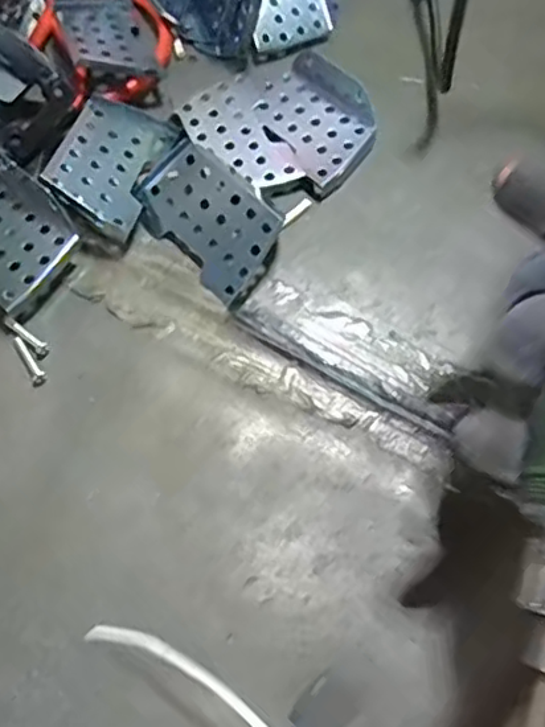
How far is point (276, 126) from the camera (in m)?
0.357
